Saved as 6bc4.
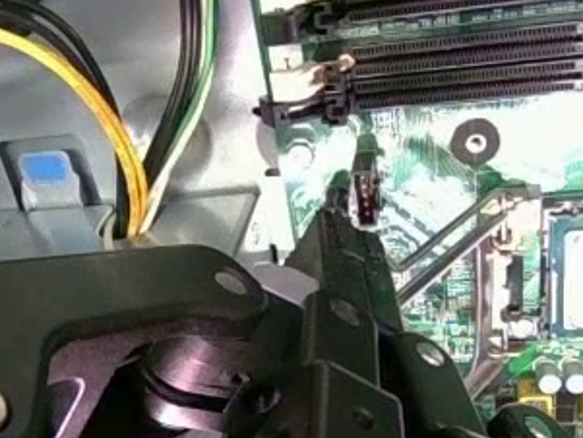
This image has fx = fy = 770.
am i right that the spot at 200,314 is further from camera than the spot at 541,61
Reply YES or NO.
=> NO
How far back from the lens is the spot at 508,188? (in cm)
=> 19 centimeters
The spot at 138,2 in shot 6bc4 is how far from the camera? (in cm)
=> 20 centimeters
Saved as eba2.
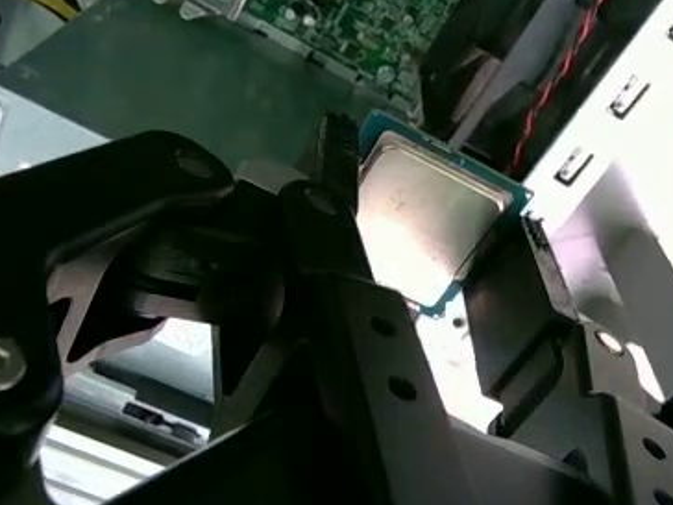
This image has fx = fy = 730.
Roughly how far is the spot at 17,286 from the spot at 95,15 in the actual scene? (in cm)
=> 22 centimeters
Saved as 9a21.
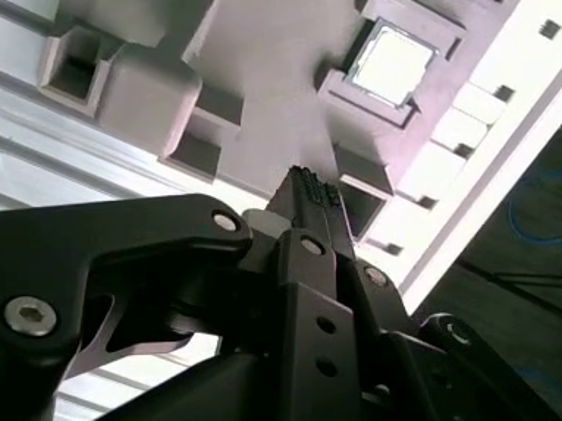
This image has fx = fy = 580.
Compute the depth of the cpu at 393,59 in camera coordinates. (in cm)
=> 31 centimeters
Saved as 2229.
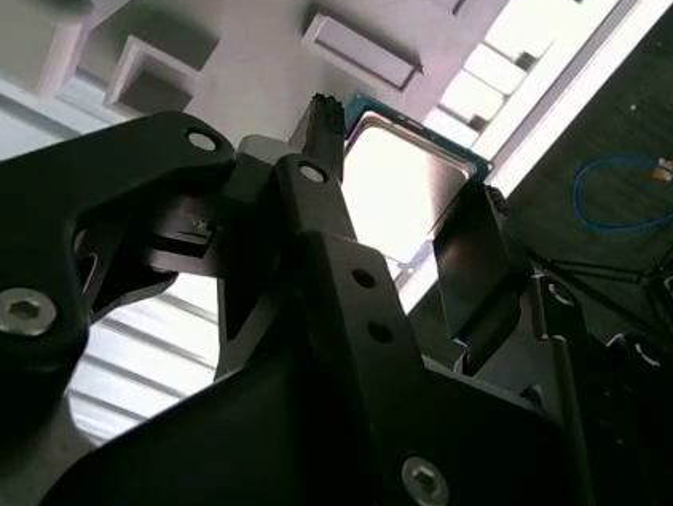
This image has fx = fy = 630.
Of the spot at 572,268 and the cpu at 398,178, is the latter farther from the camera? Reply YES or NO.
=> NO
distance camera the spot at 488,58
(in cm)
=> 31 centimeters
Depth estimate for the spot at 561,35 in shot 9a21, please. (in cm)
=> 33 centimeters
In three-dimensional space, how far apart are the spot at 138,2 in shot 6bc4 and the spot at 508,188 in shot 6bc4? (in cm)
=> 10 centimeters
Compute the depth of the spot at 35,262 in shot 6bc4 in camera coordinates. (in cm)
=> 10 centimeters
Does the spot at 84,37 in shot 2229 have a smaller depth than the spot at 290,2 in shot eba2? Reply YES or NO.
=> YES
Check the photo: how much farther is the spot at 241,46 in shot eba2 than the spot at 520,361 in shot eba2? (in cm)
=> 18 centimeters
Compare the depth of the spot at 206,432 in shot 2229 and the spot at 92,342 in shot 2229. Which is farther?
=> the spot at 92,342 in shot 2229
